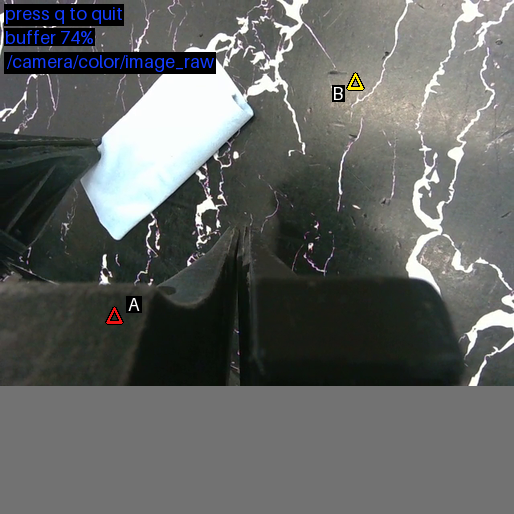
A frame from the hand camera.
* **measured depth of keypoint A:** 1.2 in
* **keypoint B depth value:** 6.8 in
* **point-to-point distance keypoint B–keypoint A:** 6.9 in
